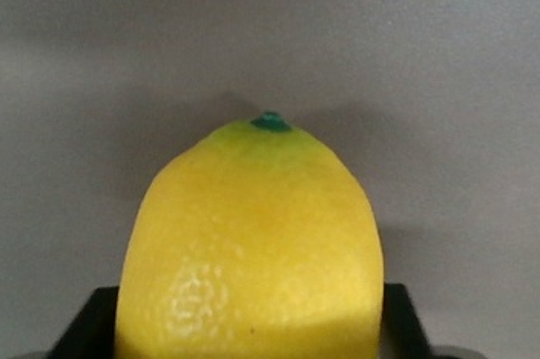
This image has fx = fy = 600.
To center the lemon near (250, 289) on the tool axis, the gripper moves 0 inches to the right and 1 inch up.
